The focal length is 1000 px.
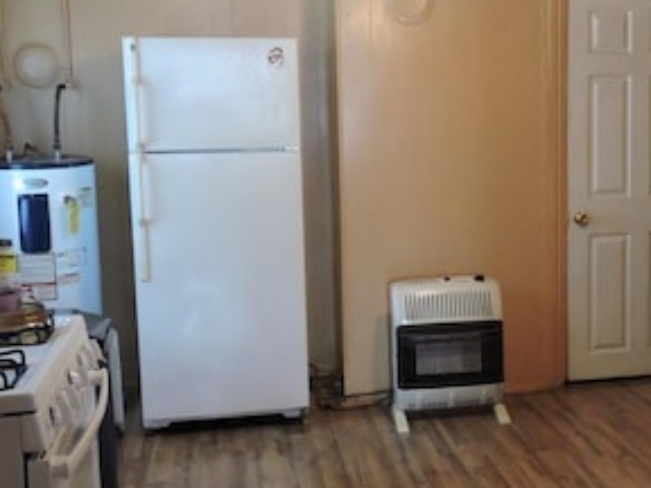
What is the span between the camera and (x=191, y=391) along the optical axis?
4574mm

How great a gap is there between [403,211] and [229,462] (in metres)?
1.44

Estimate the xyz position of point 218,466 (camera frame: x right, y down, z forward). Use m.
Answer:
(-0.43, 0.91, 4.21)

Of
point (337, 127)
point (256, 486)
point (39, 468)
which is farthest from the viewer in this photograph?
point (337, 127)

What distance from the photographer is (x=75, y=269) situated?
14.8 feet

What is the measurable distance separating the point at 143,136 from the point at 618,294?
8.05 feet

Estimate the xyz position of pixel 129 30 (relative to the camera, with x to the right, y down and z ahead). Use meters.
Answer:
(-0.92, -1.02, 4.94)

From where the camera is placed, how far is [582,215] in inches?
194

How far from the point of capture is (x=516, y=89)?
482cm

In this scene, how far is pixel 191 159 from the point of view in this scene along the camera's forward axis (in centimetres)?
444

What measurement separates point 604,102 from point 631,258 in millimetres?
815

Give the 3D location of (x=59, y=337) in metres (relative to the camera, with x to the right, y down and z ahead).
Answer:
(-0.61, 0.22, 2.42)

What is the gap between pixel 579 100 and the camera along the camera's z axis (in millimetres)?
4867

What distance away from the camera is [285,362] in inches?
180

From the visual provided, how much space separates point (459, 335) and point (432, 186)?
76cm

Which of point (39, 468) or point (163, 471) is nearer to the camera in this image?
point (39, 468)

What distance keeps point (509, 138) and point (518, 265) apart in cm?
64

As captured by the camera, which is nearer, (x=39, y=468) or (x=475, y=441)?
(x=39, y=468)

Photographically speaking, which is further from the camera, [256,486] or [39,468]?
[256,486]

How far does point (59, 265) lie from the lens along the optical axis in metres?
4.48

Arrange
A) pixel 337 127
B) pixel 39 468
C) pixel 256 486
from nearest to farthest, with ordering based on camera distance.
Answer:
pixel 39 468 → pixel 256 486 → pixel 337 127

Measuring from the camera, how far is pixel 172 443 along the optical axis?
14.8 ft

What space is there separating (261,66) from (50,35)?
3.66 feet
